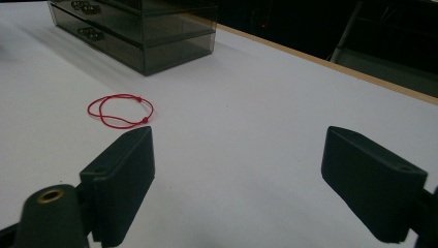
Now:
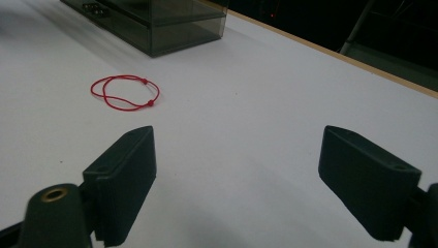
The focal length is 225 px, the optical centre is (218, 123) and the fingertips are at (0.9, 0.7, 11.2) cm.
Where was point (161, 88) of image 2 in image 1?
[155, 105]
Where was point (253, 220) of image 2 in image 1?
[247, 228]
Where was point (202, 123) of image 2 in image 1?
[195, 136]
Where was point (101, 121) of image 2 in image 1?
[98, 140]
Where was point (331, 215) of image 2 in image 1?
[325, 220]
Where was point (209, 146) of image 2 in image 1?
[202, 158]
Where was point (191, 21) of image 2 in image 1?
[182, 39]
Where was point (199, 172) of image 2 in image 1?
[193, 183]
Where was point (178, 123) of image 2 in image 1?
[172, 138]
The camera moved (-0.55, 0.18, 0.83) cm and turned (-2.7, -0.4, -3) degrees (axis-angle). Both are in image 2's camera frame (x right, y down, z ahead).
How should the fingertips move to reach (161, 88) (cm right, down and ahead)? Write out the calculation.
In image 1: (155, 105)
Lens distortion: small
Corrected for the turn = (155, 105) rotated by (2.7, 0.4, 3) degrees = (158, 91)
Shift in x = 158 - 161 = -3 px, too small to triangulate
Depth by eye ≈ 22.1 cm
Right of the camera = (x - centre x) × depth / focal length = (161 - 218) × 22.1 / 225 = -5.6 cm
Down from the camera = (y - centre y) × depth / focal length = (88 - 123) × 22.1 / 225 = -3.4 cm
From the fingertips = (right, down, depth) - fingertips = (-5.6, -3.4, 22.1) - (0.9, 0.7, 11.2) = (-6.5, -4.1, 10.9) cm
Between the fingers? no
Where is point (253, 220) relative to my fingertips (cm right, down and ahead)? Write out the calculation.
In image 1: (247, 228)
Lens distortion: small
Corrected for the turn = (247, 228) rotated by (2.7, 0.4, 3) degrees = (243, 217)
Shift in x = 243 - 253 = -10 px
Pixels from centre = 243 - 218 = 25 px
Depth = (focal length × move right - pixels from centre × move ahead) / shift = (225 × (-0.55) - 25 × 0.83) / (-10) = (-123.75 - 20.75) / (-10) = -144.5 / (-10) = 14.4 cm
Right of the camera = (x - centre x) × depth / focal length = (253 - 218) × 14.4 / 225 = 2.2 cm
Down from the camera = (y - centre y) × depth / focal length = (220 - 123) × 14.4 / 225 = 6.2 cm
From the fingertips = (right, down, depth) - fingertips = (2.2, 6.2, 14.4) - (0.9, 0.7, 11.2) = (1.3, 5.5, 3.2) cm
Between the fingers? no
